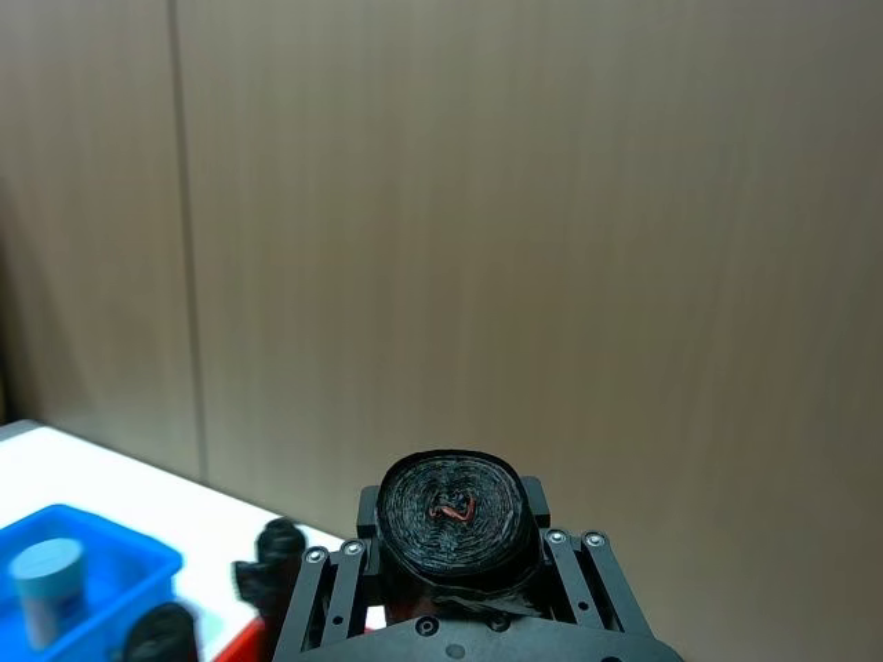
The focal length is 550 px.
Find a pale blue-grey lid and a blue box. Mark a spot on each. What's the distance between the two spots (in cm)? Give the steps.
Pale blue-grey lid: at (47, 571), depth ≈ 43.9 cm
Blue box: at (130, 566), depth ≈ 50.6 cm
Gap across the image ≈ 3.8 cm
Depth gap = 50.6 − 43.9 = 6.7 cm
Total distance = √(gap across the image² + depth gap²) = √(3.8² + 6.7²) = 7.7 cm
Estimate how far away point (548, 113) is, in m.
0.43
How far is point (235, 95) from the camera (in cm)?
55.1
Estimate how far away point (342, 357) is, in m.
0.57
